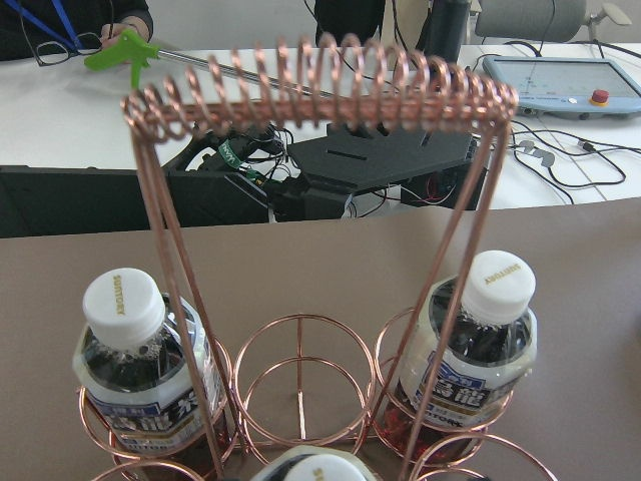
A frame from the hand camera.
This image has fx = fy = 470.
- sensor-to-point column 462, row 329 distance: 24.1cm
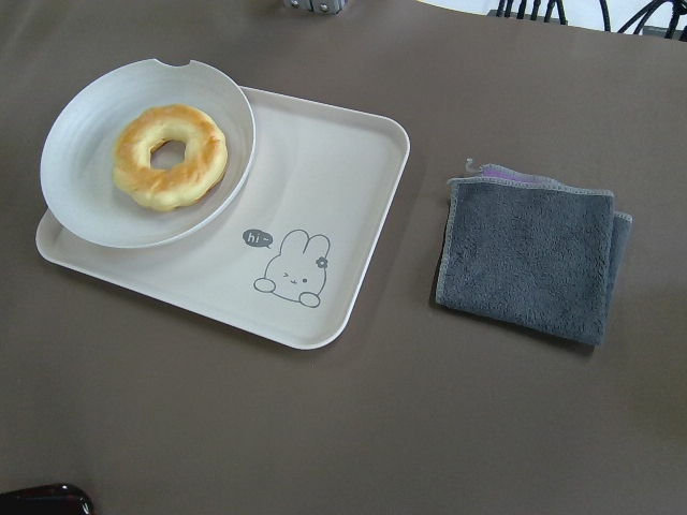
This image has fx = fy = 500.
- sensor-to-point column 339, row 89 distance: 47.9cm
